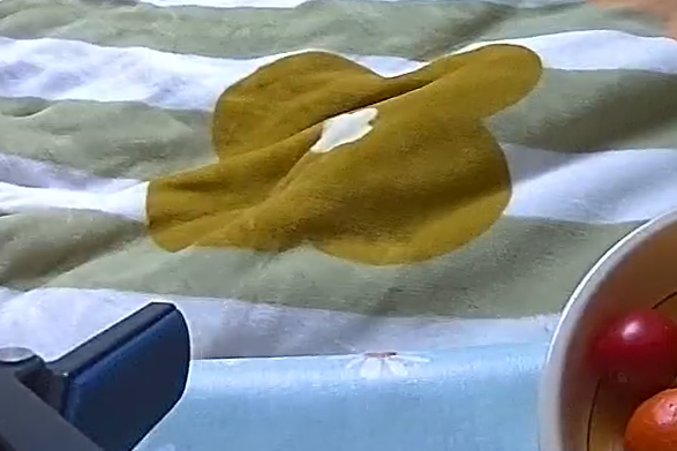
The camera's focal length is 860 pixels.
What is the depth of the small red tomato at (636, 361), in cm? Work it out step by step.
Real size ≈ 3.1 cm
Opposite edges: (610, 388), (675, 322)
Size in pixels = √((675 - 610)² + (388 - 322)²) = 93 px
Depth = focal length × real size / size in pixels = 860 × 3.1 / 93 = 28.7 cm
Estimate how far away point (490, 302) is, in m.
0.527
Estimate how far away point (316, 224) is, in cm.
55.6
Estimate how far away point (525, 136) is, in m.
0.613
